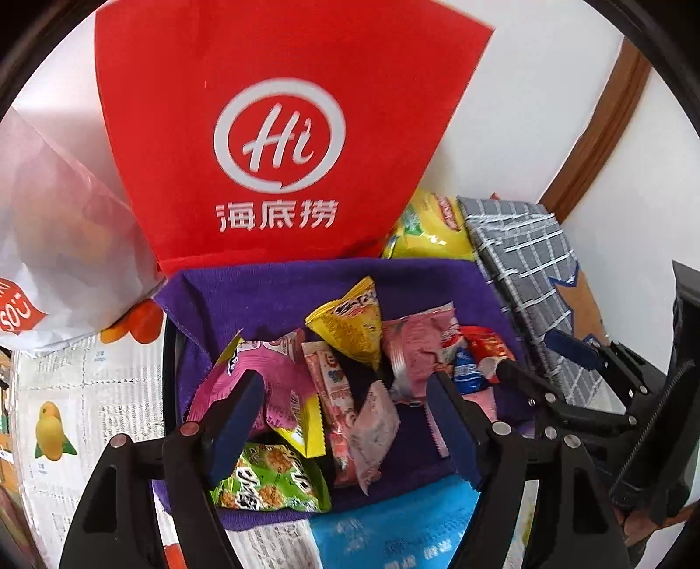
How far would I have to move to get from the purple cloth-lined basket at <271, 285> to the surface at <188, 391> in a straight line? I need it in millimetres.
It's about 122 millimetres.
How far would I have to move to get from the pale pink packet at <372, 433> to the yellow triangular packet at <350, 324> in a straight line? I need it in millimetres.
It's about 84 millimetres.
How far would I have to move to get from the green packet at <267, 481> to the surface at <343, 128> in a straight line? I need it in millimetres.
It's about 224 millimetres.
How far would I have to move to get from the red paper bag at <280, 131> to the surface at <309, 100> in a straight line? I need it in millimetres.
It's about 27 millimetres.
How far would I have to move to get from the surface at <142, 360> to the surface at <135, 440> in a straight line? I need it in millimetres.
It's about 76 millimetres.
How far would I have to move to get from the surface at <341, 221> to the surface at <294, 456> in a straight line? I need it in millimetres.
It's about 185 millimetres.
